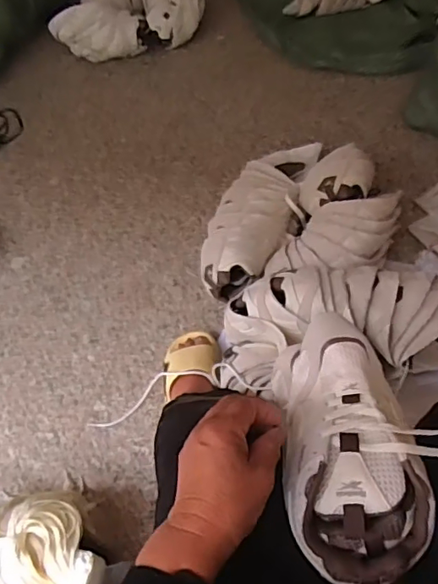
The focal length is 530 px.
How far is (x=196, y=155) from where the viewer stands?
1.31 metres

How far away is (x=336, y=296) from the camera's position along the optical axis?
82.0 centimetres

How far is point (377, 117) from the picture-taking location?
4.500 ft

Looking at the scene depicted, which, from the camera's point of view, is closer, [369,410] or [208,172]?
[369,410]

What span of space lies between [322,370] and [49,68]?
4.622 feet

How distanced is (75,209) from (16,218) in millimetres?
138

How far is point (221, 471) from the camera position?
1.192 ft

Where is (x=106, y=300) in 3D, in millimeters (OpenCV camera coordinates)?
(-230, 18, 1092)

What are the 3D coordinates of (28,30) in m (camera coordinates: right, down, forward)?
(-0.554, -0.762, 1.579)

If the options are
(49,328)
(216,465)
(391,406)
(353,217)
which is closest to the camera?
(216,465)

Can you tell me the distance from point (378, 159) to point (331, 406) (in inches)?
37.45

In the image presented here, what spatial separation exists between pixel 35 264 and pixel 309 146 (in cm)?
67.5

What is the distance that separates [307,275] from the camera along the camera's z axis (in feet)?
2.76

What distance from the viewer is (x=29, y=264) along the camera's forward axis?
117.0 centimetres

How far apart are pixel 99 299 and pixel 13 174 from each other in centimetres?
46.3

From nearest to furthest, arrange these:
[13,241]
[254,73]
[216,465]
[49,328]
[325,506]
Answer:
[216,465]
[325,506]
[49,328]
[13,241]
[254,73]

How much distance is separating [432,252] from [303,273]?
0.34 metres

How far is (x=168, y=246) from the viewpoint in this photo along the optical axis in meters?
1.17

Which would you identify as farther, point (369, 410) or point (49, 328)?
point (49, 328)

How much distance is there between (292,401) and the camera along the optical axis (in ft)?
1.63

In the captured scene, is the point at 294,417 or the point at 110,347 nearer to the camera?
the point at 294,417

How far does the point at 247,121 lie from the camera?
1.39m

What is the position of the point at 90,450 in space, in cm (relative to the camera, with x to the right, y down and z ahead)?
(-22.3, 27.8, 91.9)
